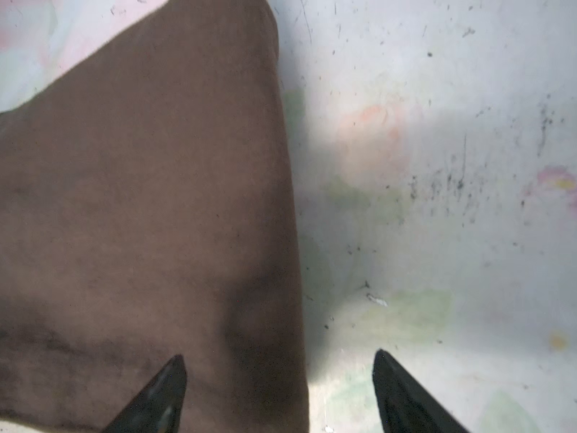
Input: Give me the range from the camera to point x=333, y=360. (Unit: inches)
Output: 5.7
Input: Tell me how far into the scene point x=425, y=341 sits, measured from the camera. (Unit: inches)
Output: 5.3
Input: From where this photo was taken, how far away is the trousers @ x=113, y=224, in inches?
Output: 5.4
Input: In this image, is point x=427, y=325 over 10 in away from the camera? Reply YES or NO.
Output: NO
